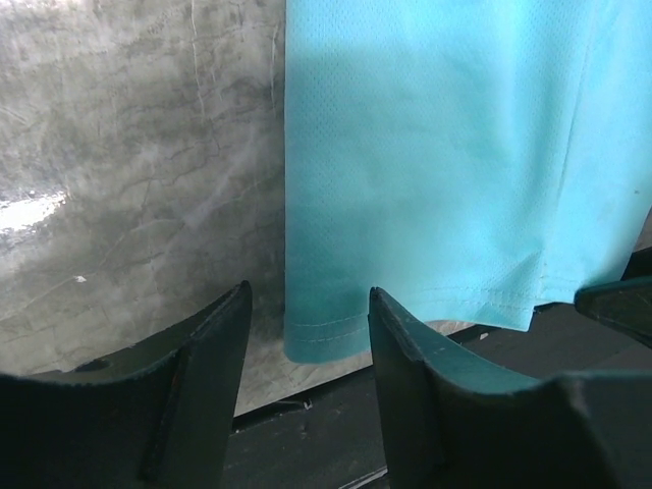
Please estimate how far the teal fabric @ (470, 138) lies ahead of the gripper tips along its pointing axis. 2.3 inches
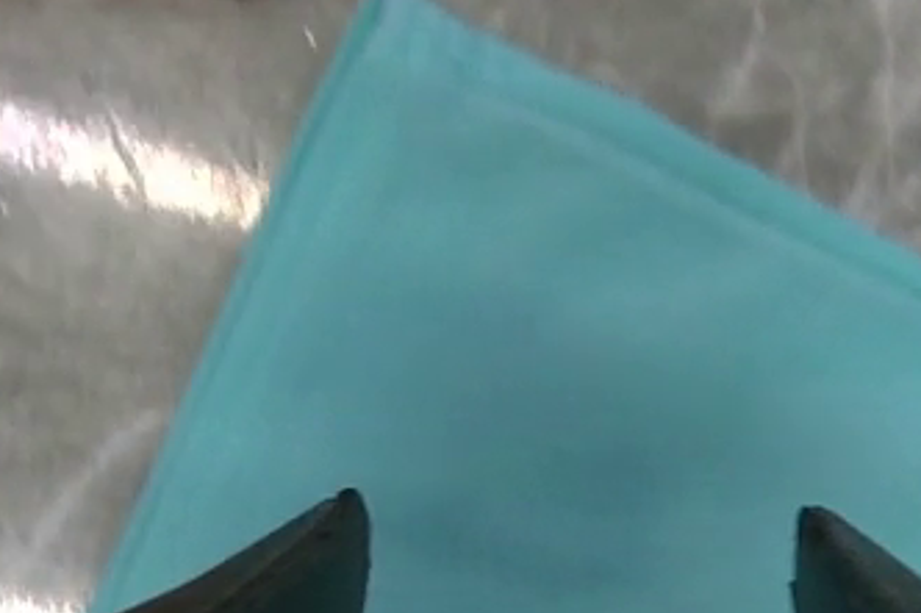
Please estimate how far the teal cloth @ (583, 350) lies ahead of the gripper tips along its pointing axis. 3.2 inches
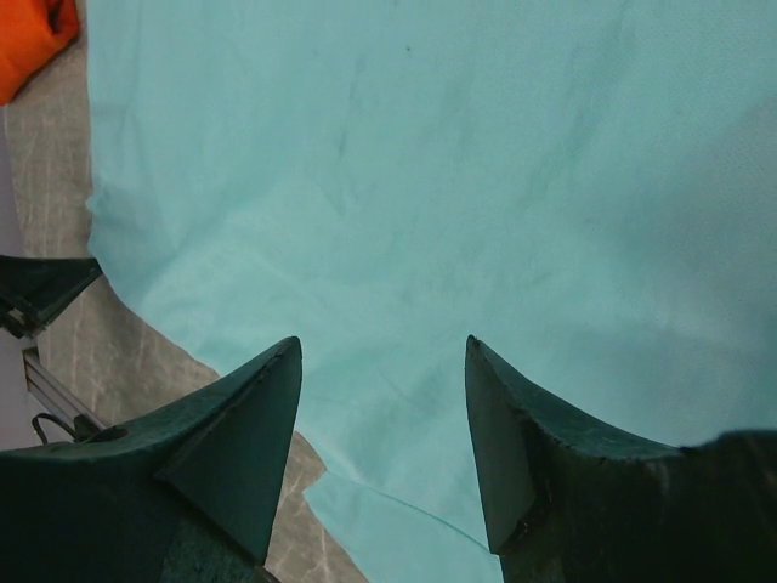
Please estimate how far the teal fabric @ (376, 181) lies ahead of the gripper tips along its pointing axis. 5.4 inches
